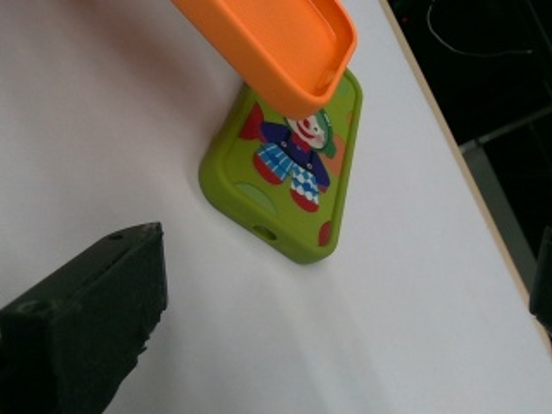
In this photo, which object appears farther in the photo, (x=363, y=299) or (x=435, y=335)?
(x=435, y=335)

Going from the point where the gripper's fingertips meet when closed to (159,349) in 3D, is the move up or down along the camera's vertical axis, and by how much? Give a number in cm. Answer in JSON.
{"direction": "down", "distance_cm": 4.0}

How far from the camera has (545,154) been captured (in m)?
1.397

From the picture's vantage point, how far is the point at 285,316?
6.44 inches

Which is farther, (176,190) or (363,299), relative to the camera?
(363,299)

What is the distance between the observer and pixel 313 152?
20.0 cm

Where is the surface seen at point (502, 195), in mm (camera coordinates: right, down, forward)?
(948, -47, 1482)

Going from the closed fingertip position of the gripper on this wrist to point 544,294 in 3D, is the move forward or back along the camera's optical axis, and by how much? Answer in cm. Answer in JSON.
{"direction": "back", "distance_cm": 3.3}

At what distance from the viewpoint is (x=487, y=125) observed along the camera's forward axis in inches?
56.54

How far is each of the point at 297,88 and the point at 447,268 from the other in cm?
22.8

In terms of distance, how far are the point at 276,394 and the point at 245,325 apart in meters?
0.030

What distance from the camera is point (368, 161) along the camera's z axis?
25.5cm

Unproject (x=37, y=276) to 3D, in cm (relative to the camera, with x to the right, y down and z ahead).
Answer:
(-6.8, 2.0, 11.3)

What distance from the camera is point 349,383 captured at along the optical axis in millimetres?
174

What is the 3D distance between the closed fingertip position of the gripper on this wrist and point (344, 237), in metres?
0.100

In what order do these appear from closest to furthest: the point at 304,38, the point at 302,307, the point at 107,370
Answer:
1. the point at 107,370
2. the point at 304,38
3. the point at 302,307

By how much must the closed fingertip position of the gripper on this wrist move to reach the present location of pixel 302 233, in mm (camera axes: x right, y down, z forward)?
(-7, 6, 61)

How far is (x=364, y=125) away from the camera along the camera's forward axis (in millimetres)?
271

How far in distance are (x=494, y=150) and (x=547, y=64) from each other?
648mm

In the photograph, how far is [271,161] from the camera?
17.6cm

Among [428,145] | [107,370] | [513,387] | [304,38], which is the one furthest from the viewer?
[428,145]

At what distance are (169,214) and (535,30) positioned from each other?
1.108m

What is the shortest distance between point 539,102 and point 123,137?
159.0 cm

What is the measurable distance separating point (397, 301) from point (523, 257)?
1621 millimetres

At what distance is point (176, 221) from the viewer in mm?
147

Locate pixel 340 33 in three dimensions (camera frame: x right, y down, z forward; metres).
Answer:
(0.027, -0.073, 0.154)

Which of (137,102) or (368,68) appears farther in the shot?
(368,68)
